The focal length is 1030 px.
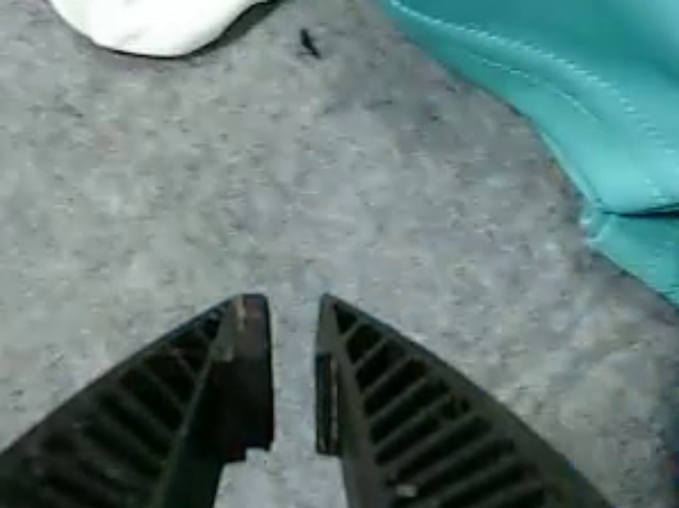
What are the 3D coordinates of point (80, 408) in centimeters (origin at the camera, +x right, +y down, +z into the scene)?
(-2.7, 1.6, 10.8)

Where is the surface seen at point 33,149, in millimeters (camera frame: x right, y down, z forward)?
(-66, -22, 220)

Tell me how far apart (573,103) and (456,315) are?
0.165 feet

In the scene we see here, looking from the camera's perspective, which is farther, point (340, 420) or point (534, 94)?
point (534, 94)

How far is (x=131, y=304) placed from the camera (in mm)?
213

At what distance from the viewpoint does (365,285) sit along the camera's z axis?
20.9cm

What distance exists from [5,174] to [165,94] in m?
0.038

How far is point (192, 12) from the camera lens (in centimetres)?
22.0

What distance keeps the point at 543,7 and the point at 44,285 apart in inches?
4.60

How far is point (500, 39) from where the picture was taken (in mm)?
211

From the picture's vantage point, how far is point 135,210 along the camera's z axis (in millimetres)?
217

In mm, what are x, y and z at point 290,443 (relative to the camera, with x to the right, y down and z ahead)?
(-10, 37, 206)

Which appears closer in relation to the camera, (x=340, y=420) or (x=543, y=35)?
(x=340, y=420)

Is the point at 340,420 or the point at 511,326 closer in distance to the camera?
the point at 340,420

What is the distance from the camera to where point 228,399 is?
12.4 cm

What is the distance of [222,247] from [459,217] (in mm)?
49

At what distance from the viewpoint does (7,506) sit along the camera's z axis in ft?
0.310

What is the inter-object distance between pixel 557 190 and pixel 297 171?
2.09 inches

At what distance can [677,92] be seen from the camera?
0.208 m

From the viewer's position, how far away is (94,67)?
0.730ft

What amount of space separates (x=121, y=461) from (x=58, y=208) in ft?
0.411
